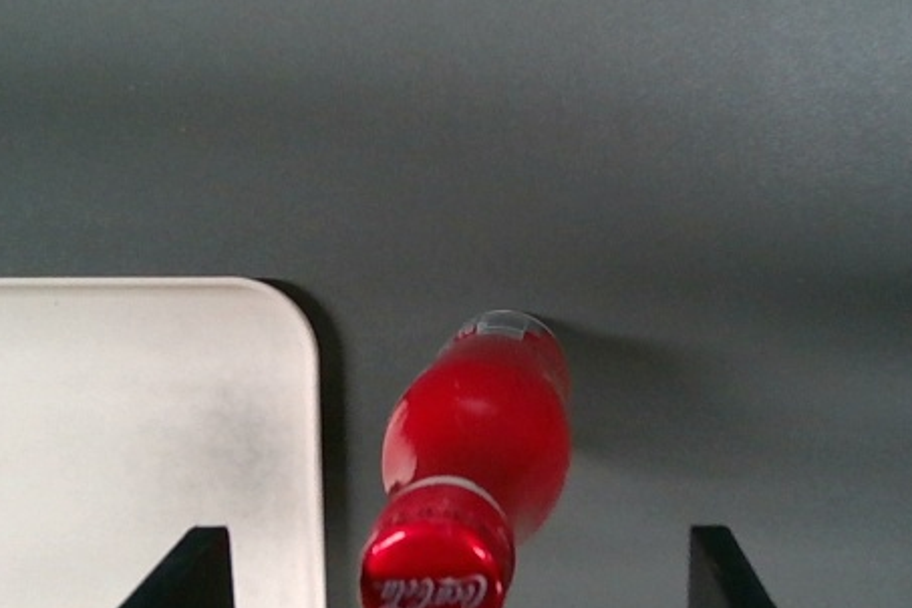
On the wrist cam picture, the bottle seen at (476, 435) is away from where the fingers aim, vertically, by 0.016 meters up.
Relative to the jaws, the side-to-side position of the bottle seen at (476, 435) is 0.004 meters right.
The approach depth from the fingertips to the bottle seen at (476, 435) is about 0.019 meters.
